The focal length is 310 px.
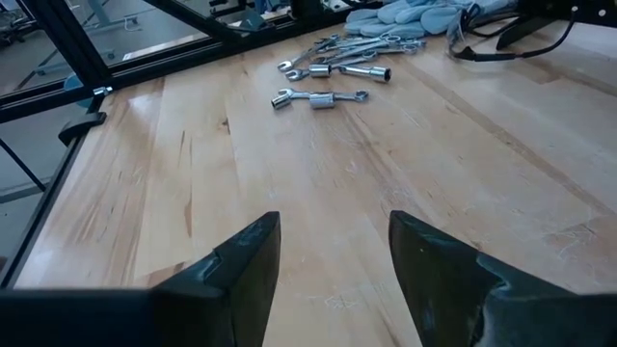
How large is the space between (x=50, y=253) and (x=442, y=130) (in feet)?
1.153

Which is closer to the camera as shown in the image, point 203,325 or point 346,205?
point 203,325

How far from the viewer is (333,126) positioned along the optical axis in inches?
12.54

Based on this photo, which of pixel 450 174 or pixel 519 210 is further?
pixel 450 174

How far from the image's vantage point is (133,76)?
497mm

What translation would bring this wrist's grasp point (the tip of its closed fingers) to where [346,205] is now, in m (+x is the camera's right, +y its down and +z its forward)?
(0.020, 0.007, 0.130)

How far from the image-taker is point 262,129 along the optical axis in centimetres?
33.7

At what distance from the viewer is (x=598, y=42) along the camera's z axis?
342 millimetres

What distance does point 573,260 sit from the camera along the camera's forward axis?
0.179 meters

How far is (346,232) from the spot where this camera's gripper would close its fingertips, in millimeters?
116

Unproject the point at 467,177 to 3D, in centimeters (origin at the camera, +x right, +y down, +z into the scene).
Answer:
(12.1, 0.4, 23.7)

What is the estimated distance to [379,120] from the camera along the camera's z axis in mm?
311

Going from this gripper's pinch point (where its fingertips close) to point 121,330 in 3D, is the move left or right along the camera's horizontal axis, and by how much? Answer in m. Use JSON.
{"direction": "left", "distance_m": 0.032}

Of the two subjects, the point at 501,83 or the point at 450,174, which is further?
the point at 501,83

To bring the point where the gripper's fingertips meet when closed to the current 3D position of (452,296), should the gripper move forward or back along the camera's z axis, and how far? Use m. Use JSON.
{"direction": "back", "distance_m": 0.037}

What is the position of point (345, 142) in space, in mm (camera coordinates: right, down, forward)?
(37, -28, 296)

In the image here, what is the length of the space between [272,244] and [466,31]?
44.1cm

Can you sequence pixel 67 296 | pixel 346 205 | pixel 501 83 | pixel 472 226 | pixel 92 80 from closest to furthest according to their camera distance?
1. pixel 67 296
2. pixel 472 226
3. pixel 346 205
4. pixel 501 83
5. pixel 92 80

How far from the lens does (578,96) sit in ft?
0.926

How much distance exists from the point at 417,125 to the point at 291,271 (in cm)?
18.0

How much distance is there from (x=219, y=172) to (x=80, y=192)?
14.8 cm

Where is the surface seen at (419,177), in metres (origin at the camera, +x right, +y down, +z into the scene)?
(0.089, 0.005, 0.246)

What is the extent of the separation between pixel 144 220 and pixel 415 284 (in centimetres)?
24.6

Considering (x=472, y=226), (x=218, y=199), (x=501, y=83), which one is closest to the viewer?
(x=472, y=226)

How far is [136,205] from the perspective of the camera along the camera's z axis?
28.4cm

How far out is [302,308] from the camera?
7.36 inches

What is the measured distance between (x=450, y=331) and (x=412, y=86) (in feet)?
1.031
